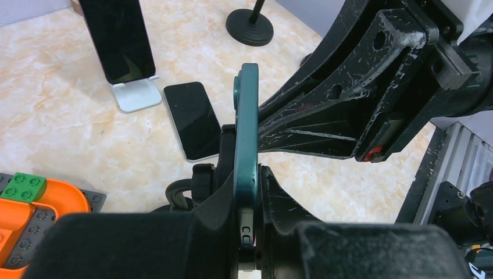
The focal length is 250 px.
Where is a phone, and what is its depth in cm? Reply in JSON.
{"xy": [113, 17], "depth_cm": 32.7}
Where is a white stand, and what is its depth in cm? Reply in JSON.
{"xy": [138, 95], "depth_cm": 41.1}
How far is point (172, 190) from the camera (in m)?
0.250
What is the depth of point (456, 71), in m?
0.096
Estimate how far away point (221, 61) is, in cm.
51.2
